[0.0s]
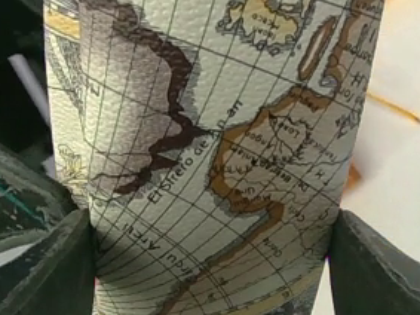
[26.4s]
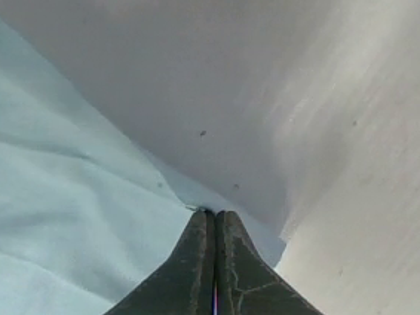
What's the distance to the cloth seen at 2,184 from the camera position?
Somewhere near 20.2 centimeters.
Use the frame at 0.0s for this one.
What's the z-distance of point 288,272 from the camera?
About 13.9 centimeters.
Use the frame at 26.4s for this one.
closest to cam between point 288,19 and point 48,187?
It looks like point 288,19 is nearer.
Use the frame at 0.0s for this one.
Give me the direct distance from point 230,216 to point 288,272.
2.4 centimeters
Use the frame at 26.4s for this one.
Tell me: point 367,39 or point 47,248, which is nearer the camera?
Point 367,39 is nearer the lens.
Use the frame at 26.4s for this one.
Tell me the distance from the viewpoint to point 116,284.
It's 20.7 centimeters away.
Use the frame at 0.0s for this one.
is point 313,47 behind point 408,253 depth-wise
No
